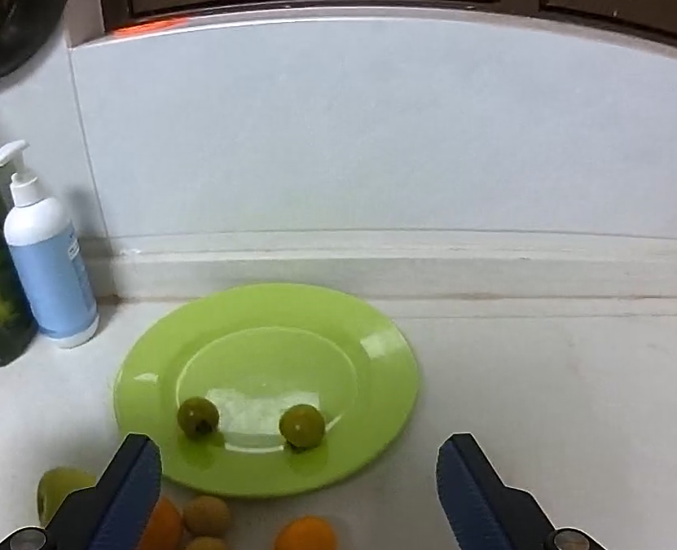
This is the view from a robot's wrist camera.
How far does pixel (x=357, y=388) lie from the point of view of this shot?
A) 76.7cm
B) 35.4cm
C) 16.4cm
B

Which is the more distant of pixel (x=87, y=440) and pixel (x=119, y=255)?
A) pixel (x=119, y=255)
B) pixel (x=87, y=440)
A

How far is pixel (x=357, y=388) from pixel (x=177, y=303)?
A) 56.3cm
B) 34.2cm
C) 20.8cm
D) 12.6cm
C

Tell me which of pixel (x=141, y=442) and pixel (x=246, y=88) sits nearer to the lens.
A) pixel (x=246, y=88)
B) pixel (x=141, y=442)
B

